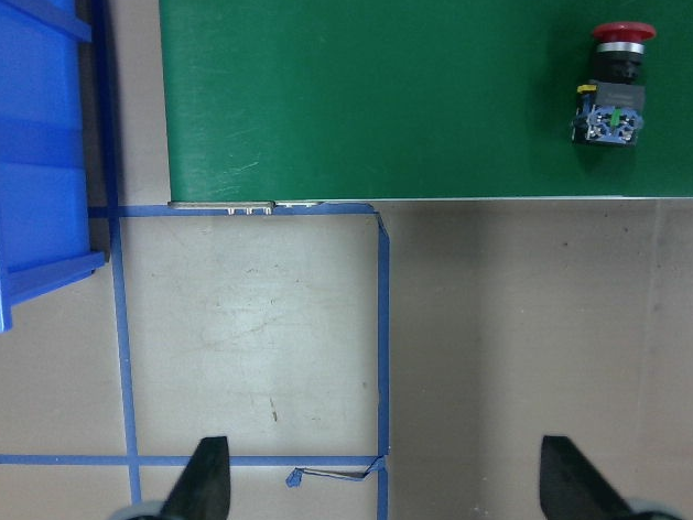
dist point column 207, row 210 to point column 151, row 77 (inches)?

approximately 4.8 in

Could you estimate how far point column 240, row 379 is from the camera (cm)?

approximately 47.9 cm

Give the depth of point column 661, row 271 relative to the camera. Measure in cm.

approximately 45.3 cm

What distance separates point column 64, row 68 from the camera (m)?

approximately 0.411 m

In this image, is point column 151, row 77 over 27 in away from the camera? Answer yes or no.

no

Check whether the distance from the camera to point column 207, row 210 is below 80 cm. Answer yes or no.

yes

